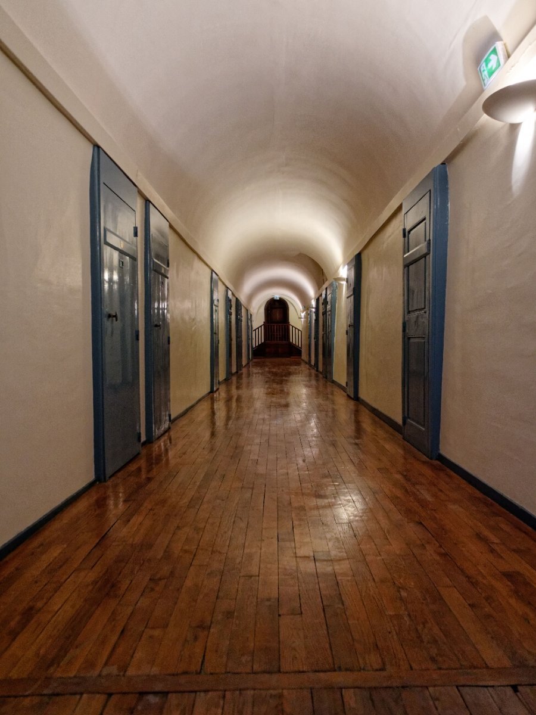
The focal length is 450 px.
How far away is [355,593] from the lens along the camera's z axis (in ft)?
6.79

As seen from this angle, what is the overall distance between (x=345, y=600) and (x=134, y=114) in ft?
13.6

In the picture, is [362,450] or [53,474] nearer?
[53,474]

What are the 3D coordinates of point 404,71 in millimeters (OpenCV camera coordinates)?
(1156, -2421, 3814)

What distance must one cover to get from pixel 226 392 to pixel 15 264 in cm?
775

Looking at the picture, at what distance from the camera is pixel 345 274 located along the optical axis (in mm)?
10148

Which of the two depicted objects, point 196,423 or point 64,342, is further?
point 196,423

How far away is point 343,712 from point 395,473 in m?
2.69

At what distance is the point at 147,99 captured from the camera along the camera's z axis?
4004mm

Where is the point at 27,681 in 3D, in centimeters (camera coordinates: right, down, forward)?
(-82, 110, 153)

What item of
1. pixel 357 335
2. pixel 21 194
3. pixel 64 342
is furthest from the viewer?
pixel 357 335

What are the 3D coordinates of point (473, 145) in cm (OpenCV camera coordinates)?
(164, -169, 360)

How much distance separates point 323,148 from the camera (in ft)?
20.3

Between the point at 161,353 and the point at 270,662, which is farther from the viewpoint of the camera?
the point at 161,353

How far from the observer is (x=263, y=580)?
2199 millimetres

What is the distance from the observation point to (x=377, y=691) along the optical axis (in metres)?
1.49

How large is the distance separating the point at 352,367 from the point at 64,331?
6410 mm

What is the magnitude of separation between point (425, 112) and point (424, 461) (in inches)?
127

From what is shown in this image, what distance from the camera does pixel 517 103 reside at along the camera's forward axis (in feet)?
8.67

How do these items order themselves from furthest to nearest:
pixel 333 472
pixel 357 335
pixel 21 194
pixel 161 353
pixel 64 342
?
pixel 357 335, pixel 161 353, pixel 333 472, pixel 64 342, pixel 21 194

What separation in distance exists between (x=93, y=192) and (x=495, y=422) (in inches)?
138

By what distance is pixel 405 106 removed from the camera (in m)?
4.25

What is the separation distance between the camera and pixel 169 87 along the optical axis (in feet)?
13.3
